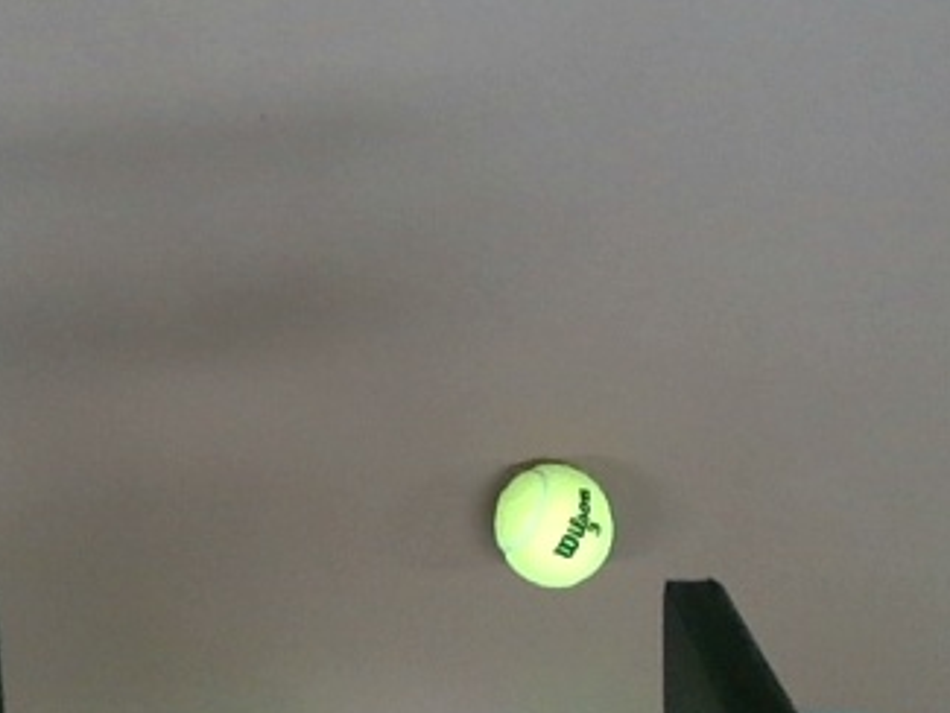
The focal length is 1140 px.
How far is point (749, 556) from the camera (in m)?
0.699
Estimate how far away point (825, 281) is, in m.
0.656
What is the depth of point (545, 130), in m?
0.640
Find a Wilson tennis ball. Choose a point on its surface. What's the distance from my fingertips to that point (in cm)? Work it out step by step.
Where the fingertips would meet: pixel (333, 600), depth ≈ 16.4 cm
Wilson tennis ball: pixel (553, 521), depth ≈ 64.0 cm
Ahead = object depth - fingertip depth = 64.0 - 16.4 = 47.6 cm
Right of the fingertips ≈ 9.4 cm
Down from the fingertips ≈ 12.9 cm
Straight-line distance = √(ahead² + right² + down²) = √(47.6² + 9.4² + 12.9²) = 50.2 cm
